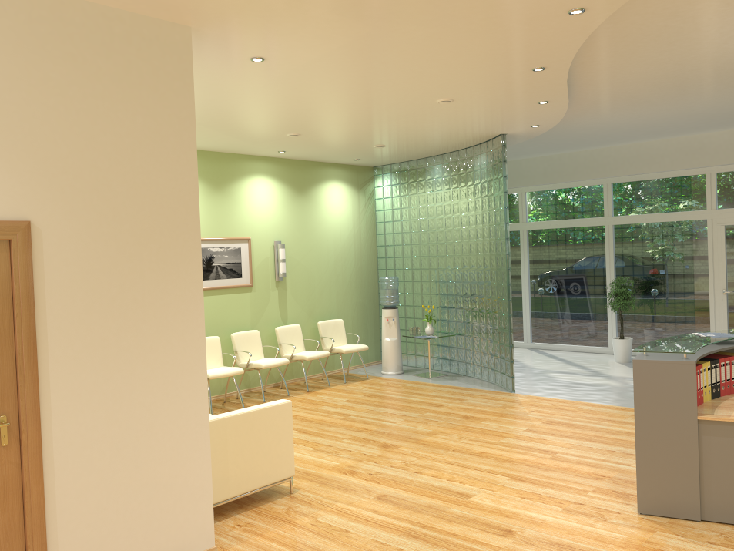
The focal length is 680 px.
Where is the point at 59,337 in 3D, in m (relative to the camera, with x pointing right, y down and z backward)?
(-1.65, 0.33, -3.69)

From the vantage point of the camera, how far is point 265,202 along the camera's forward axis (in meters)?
9.90

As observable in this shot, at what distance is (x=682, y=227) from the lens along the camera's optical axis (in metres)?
10.8

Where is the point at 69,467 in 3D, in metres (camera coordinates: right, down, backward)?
(-1.61, 1.04, -3.73)

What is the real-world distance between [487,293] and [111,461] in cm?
648

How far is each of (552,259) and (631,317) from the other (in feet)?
5.71

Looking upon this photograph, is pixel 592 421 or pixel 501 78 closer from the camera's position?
pixel 501 78

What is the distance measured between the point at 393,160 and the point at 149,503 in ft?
25.3

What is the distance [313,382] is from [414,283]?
7.56 feet

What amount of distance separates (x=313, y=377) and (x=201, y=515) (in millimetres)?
6215

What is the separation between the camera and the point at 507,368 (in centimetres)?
896

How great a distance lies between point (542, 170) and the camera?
12.2 metres

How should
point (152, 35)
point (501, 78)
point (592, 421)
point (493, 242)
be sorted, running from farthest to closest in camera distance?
point (493, 242) → point (592, 421) → point (501, 78) → point (152, 35)

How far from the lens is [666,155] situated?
10.7m

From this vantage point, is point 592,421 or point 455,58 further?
point 592,421

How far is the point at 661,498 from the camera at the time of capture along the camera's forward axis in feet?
15.3

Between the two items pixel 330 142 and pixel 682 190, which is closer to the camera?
pixel 330 142

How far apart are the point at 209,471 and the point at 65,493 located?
3.00 ft

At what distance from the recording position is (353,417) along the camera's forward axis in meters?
7.91

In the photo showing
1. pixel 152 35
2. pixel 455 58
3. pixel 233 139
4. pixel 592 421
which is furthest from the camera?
pixel 233 139

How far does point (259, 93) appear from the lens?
611cm

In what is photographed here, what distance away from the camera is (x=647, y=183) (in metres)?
11.1

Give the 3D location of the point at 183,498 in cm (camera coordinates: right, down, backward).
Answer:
(-113, 137, -424)
